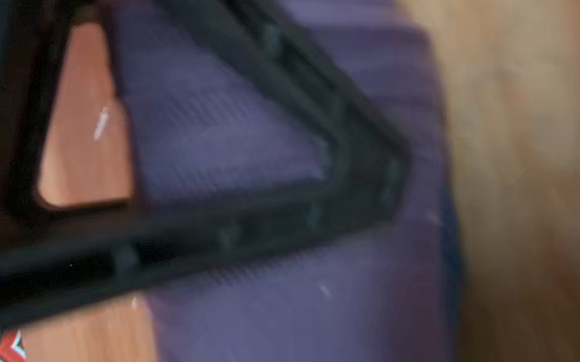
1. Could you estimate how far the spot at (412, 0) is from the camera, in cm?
9.2
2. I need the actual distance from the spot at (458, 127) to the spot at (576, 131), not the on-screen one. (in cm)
2.0
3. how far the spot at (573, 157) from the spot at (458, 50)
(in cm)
2.8
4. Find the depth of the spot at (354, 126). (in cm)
7.0
